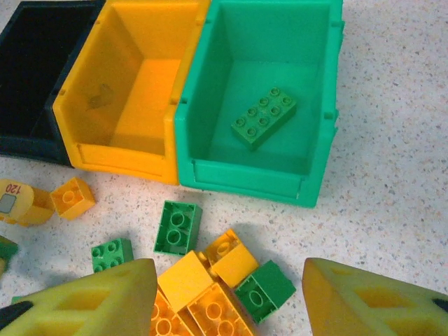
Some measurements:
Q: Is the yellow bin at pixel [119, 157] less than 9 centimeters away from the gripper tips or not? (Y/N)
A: N
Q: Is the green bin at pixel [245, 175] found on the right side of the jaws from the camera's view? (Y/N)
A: Y
